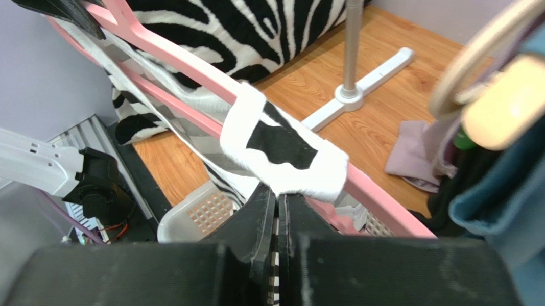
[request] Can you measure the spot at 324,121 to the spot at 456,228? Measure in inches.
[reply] 13.9 in
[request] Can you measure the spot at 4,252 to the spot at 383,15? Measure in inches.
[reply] 38.7 in
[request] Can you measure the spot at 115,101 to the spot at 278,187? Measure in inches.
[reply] 26.1 in
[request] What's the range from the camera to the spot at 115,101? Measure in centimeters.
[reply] The depth is 68.5 cm.
